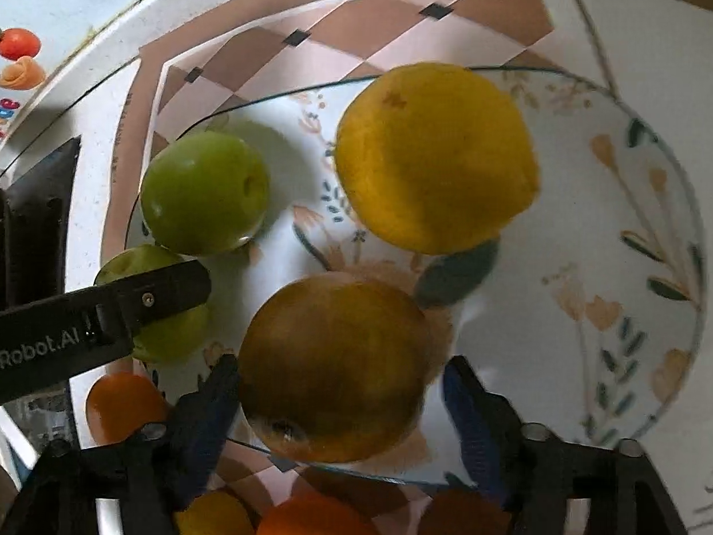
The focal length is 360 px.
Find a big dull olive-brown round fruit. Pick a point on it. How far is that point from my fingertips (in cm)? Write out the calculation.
Where the fingertips would meet: pixel (344, 366), depth: about 12.9 cm
Big dull olive-brown round fruit: pixel (336, 351), depth: about 8.7 cm
Ahead = object depth - fingertip depth = 8.7 - 12.9 = -4.2 cm
Right of the fingertips: about -0.2 cm
Down from the fingertips: about -1.6 cm
Straight-line distance = sqrt(ahead^2 + right^2 + down^2) = sqrt((-4.2)^2 + (-0.2)^2 + (-1.6)^2) = 4.5 cm
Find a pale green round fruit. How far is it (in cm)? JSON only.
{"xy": [205, 185], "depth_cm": 12.7}
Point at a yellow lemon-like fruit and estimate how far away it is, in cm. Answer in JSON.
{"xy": [434, 157], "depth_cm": 8.2}
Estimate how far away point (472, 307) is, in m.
0.13
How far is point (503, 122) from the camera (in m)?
0.08
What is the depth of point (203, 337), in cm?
17.6
